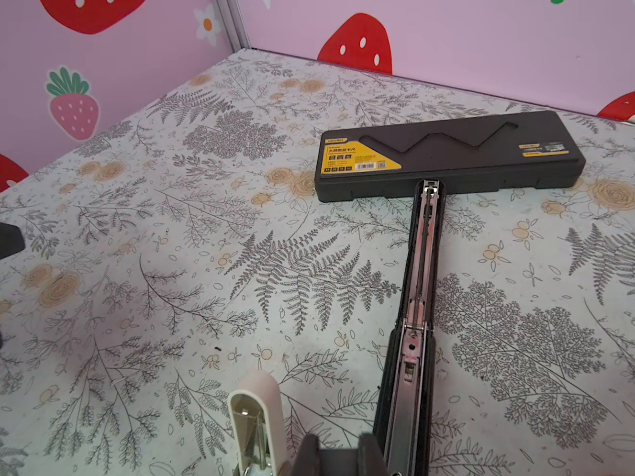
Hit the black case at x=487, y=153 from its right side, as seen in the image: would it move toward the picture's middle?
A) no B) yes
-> B) yes
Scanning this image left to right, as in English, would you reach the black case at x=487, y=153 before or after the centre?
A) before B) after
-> B) after
